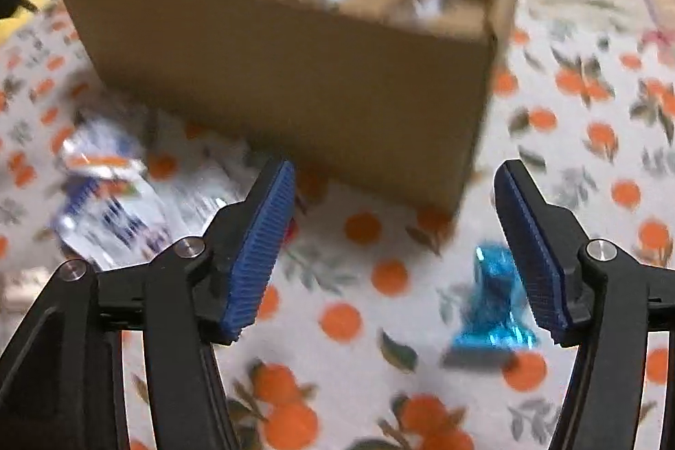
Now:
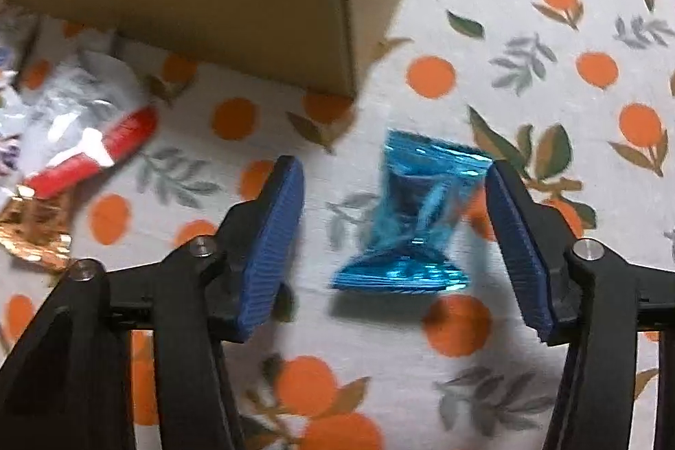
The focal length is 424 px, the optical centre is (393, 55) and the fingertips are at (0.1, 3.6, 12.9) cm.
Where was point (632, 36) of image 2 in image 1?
[654, 166]
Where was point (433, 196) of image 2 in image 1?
[516, 287]
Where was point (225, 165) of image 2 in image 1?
[358, 263]
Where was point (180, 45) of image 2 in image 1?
[309, 164]
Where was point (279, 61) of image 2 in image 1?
[403, 189]
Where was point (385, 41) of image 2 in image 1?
[475, 170]
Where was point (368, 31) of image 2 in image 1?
[467, 165]
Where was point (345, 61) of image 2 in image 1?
[457, 195]
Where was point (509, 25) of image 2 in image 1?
[564, 159]
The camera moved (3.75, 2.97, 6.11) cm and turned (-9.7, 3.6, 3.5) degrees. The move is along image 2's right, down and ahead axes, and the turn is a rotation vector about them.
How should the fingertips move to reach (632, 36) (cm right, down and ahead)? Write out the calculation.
Same point in image 1: (654, 166)
Lens distortion: too large to triangulate
Estimated depth ≈ 18.2 cm
Right of the camera ≈ 11.6 cm
Down from the camera ≈ -0.9 cm
From the fingertips = (right, down, depth) - fingertips = (11.6, -0.9, 18.2) - (0.1, 3.6, 12.9) = (11.5, -4.5, 5.3) cm
Between the fingers? no
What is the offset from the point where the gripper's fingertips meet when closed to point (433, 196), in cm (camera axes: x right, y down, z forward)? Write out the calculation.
Same point in image 1: (516, 287)
Lens distortion: too large to triangulate
Estimated depth ≈ 12.1 cm
Right of the camera ≈ 1.2 cm
Down from the camera ≈ 4.2 cm
From the fingertips = (right, down, depth) - fingertips = (1.2, 4.2, 12.1) - (0.1, 3.6, 12.9) = (1.1, 0.6, -0.8) cm
Between the fingers? yes
